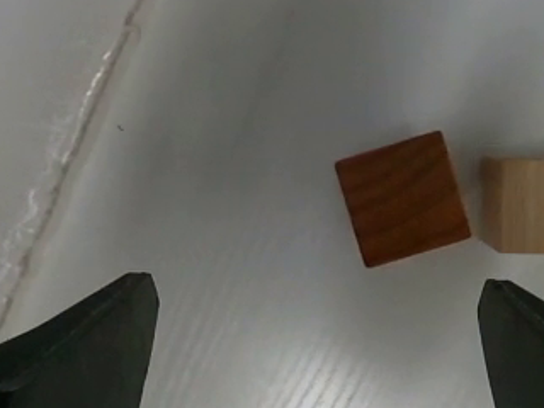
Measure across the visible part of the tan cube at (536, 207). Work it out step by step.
Physical size ≈ 2.9 cm
Opposite edges: (535, 254), (538, 157)
Size in pixels = √((538 - 535)² + (254 - 157)²) = 97 px
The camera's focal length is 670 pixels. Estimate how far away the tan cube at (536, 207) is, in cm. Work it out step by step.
Distance from the camera = focal length · physical size / size in pixels = 670 · 2.9 / 97 = 20.0 cm
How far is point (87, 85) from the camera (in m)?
0.23
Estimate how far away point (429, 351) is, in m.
0.23
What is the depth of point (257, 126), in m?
0.23
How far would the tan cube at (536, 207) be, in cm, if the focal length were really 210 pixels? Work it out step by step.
Distance from the camera = focal length · physical size / size in pixels = 210 · 2.9 / 97 = 6.3 cm
